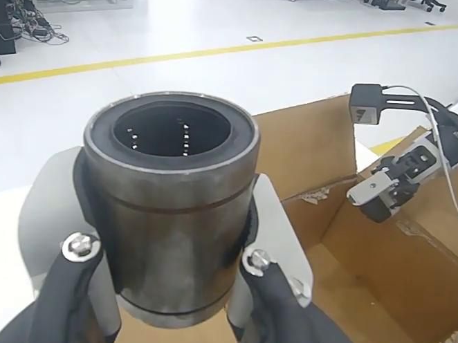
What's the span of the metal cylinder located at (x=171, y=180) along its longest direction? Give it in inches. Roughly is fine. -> Looks like 3 inches.
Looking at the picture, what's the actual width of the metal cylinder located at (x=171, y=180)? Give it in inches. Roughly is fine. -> Looks like 2 inches.
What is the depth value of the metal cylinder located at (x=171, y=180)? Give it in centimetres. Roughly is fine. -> The depth is 8 centimetres.
